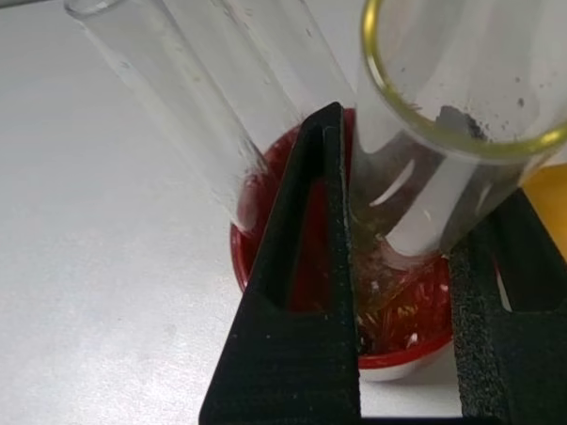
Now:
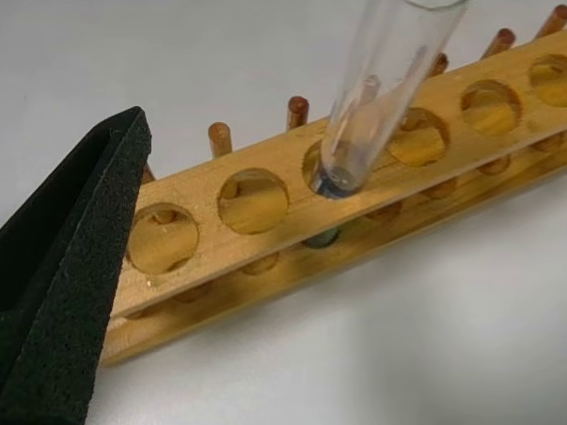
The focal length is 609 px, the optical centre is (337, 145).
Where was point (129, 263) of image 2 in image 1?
out of view
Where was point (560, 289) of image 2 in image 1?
out of view
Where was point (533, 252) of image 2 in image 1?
out of view
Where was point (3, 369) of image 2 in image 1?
on the gripper
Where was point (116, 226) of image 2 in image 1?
on the gripper
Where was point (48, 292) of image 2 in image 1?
on the gripper
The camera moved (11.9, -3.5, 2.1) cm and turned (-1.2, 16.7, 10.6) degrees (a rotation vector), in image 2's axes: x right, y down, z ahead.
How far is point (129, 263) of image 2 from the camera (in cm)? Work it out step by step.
In image 1: out of view, so can't triangulate
Estimated depth ~ 18.0 cm
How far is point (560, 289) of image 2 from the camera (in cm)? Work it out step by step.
In image 1: out of view, so can't triangulate
Estimated depth ~ 28.0 cm
